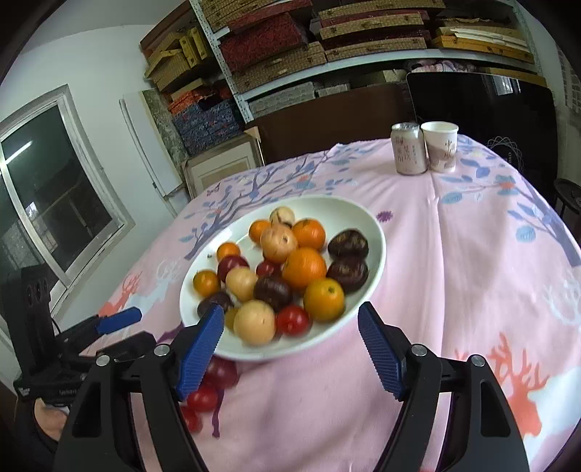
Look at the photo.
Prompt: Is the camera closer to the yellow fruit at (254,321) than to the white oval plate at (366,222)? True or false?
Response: True

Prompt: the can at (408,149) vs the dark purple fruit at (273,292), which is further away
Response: can

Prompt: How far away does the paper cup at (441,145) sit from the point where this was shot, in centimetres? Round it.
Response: 29

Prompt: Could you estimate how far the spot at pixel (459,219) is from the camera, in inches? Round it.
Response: 9

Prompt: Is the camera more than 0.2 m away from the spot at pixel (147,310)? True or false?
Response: True

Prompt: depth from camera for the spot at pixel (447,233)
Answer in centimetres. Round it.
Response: 22

